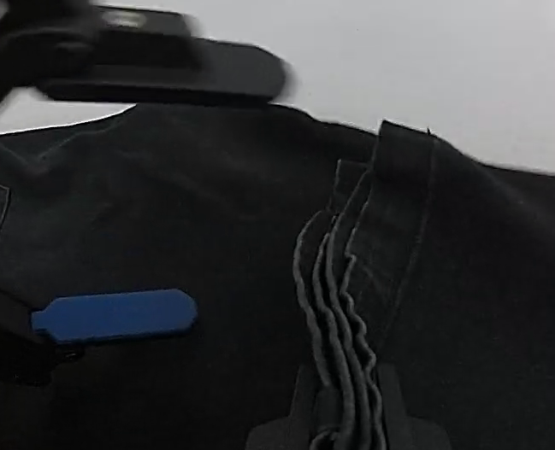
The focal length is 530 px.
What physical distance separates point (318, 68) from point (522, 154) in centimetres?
16.2

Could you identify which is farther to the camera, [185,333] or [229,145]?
[229,145]

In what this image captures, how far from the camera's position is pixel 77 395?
198 mm

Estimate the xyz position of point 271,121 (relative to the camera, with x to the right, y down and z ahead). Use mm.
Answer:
(-4, -56, 284)

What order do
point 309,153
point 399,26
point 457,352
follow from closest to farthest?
point 457,352 < point 309,153 < point 399,26

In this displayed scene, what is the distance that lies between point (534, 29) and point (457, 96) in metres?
0.127

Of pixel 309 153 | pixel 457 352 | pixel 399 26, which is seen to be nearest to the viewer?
pixel 457 352

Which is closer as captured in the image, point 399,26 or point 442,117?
point 442,117

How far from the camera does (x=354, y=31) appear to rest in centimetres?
39.7

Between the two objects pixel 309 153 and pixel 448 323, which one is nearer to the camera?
pixel 448 323

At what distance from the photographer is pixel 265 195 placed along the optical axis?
0.823 feet

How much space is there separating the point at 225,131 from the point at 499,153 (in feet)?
0.493

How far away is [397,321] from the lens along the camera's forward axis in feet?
0.579

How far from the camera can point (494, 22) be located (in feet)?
1.228

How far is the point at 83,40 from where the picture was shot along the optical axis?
0.094 m

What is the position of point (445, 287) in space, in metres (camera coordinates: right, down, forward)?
(0.061, 0.023, 0.184)

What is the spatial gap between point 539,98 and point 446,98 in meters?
0.059

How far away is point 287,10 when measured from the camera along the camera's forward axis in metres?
0.450

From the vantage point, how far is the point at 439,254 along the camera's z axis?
0.626 ft

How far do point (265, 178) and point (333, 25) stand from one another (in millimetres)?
214

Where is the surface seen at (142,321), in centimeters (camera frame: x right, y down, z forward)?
(-5.1, 3.5, 18.8)

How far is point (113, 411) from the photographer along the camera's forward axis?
0.192 metres

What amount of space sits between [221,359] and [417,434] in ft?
0.378
